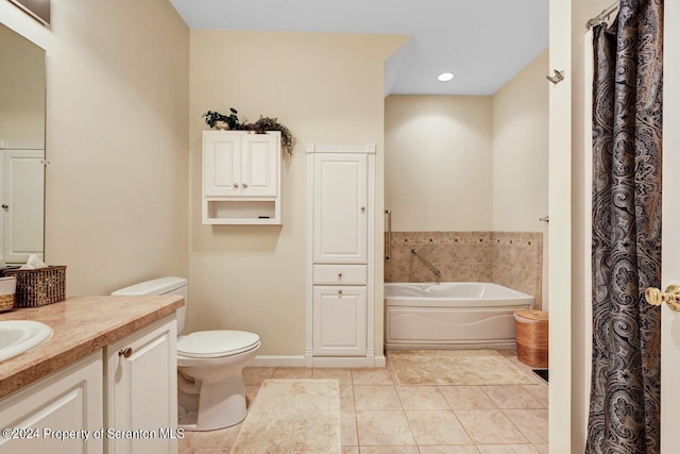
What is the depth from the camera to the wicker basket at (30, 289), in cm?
122.6
